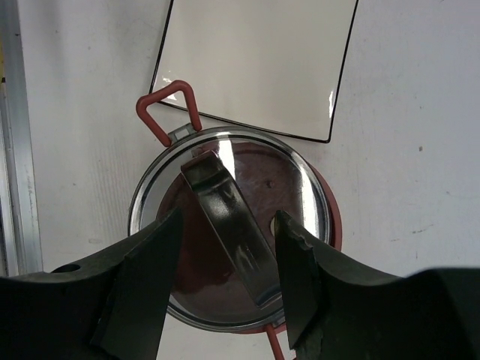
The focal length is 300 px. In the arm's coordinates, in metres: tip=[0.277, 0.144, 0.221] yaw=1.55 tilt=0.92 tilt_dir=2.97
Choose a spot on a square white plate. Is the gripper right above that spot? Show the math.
Square white plate: pixel (260, 63)
Going straight down, the gripper lands at: (222, 213)
Error right in the picture ≈ 0.068 m
Error up in the picture ≈ 0.166 m
Picture right, in the arm's axes = (cos(yaw), sin(yaw)) = (cos(1.55), sin(1.55)) = (0.021, 1.000)
Picture up, in the arm's axes = (-sin(yaw), cos(yaw)) = (-1.000, 0.021)
Move = error right × picture right + error up × picture up = 0.068 × (0.021, 1.000) + 0.166 × (-1.000, 0.021) = (-0.165, 0.071) m
Goal = tip + move = (0.277, 0.144) + (-0.165, 0.071) = (0.112, 0.215) m
Length of the move = √((-0.165)² + 0.071²) = 0.180 m
Lined up (within 0.02 m)? 0.180 ≥ 0.02, so no
